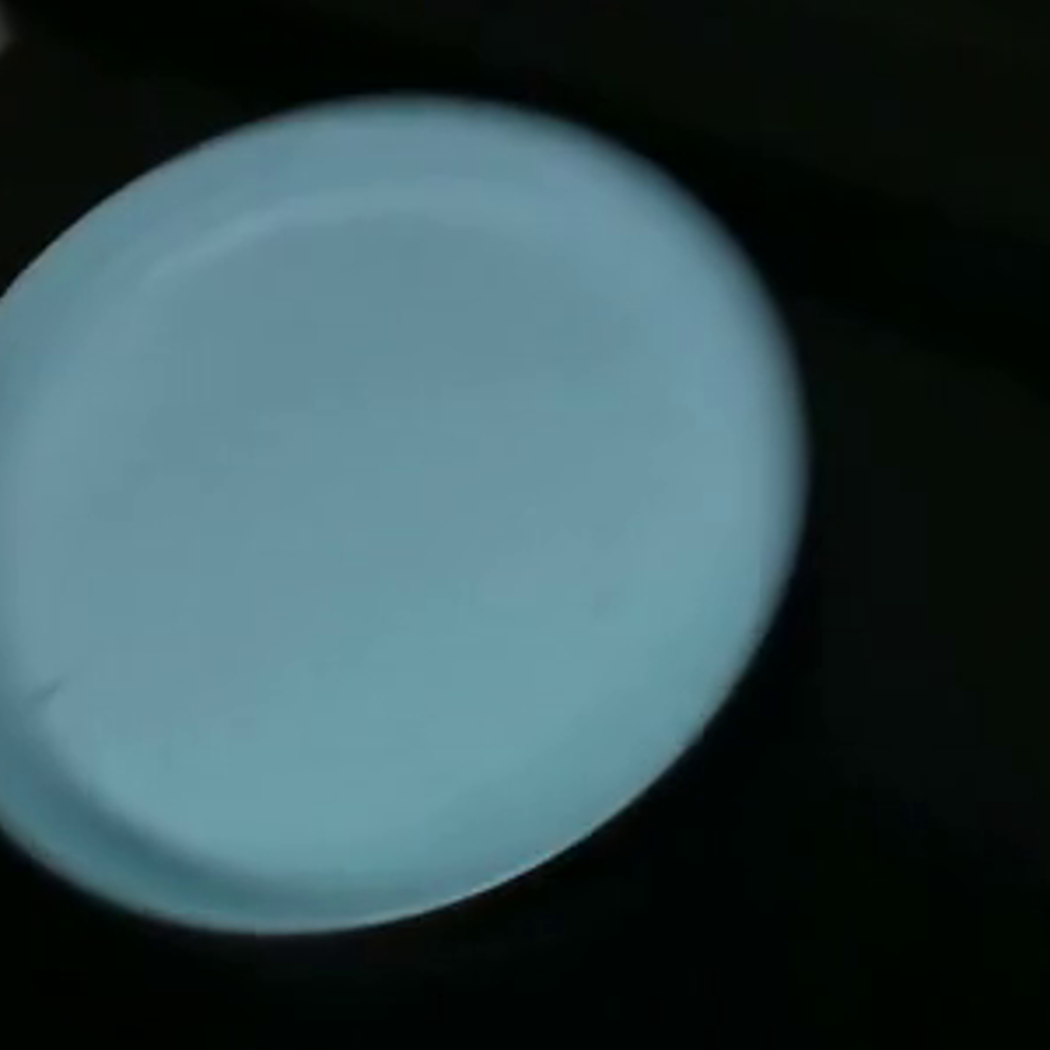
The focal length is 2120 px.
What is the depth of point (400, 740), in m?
0.421
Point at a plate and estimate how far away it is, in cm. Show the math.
Location: (351, 502)
Edge pixels: (21, 846), (677, 190)
Apparent size = sqrt((677 - 21)^2 + (846 - 190)^2) = 928 px
True size ≈ 19.2 cm
Distance from the camera = focal length * true size / apparent size = 2120 * 19.2 / 928 = 43.9 cm
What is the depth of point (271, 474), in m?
0.450
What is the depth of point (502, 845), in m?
0.405
